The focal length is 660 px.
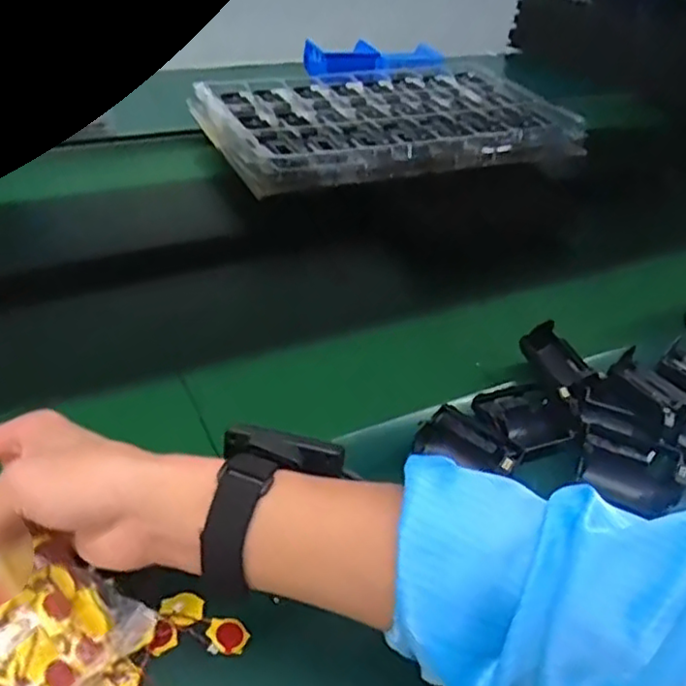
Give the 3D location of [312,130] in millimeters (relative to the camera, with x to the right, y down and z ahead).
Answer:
(-41, -289, 901)

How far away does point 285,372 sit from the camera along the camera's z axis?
63.2 centimetres

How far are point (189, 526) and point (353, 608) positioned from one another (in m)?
0.090

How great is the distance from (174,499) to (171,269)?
0.555 meters

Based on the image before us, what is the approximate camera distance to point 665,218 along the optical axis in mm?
982

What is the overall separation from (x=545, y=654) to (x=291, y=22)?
1868mm

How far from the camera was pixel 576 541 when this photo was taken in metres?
0.289

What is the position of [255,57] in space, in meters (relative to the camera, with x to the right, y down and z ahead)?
(-0.253, -0.824, 1.916)

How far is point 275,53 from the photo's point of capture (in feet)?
6.204

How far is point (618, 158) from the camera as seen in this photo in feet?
3.430

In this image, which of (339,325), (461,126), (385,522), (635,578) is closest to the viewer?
(635,578)

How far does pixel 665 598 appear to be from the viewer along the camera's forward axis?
27.3 centimetres

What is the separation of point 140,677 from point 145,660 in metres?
0.016

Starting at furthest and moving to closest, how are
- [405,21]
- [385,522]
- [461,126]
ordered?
[405,21] > [461,126] > [385,522]

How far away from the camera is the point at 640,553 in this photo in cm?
28.1

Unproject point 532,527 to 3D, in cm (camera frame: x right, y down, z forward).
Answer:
(8.7, 8.5, 30.4)

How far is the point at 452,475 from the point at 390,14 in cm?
175.1

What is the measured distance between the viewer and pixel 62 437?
0.361m

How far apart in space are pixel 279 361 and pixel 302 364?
0.024 meters

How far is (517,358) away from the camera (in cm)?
61.7

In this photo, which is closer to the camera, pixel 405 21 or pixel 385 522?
pixel 385 522

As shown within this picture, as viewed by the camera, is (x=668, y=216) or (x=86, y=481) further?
(x=668, y=216)

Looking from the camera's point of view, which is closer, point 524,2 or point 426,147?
point 426,147
